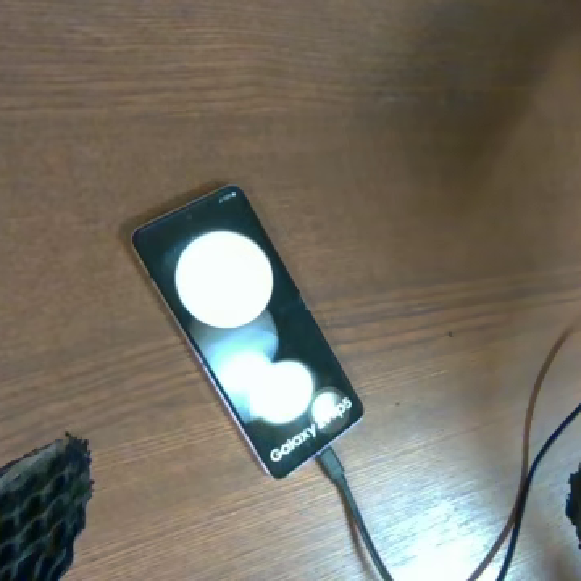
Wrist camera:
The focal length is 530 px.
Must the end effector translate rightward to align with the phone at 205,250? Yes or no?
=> no
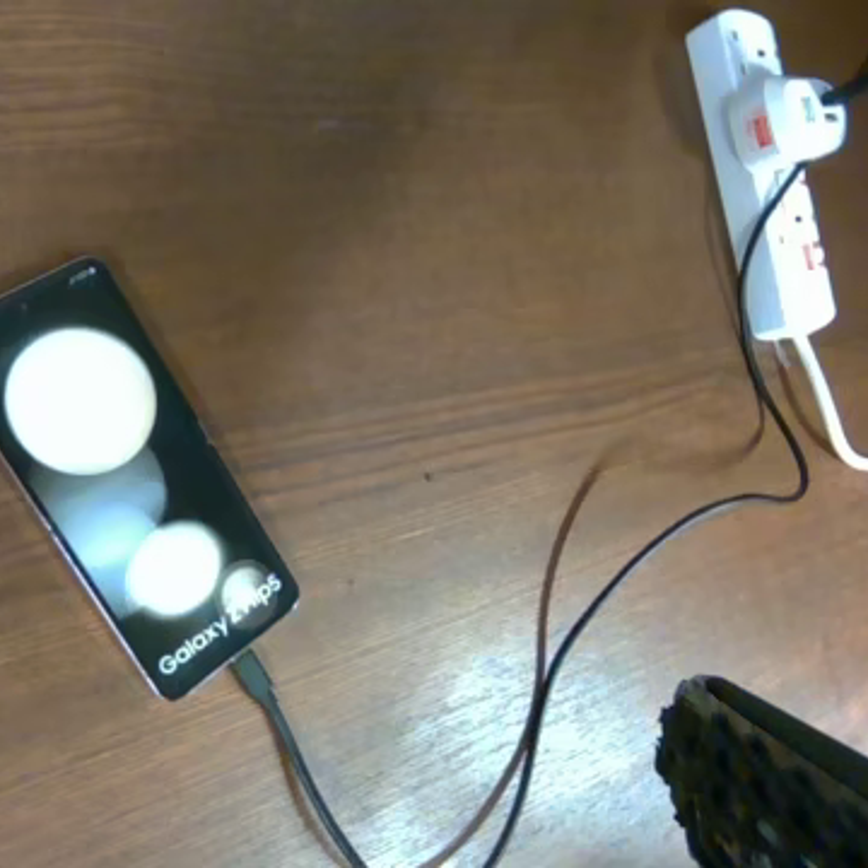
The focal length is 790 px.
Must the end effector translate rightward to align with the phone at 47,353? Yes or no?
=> no
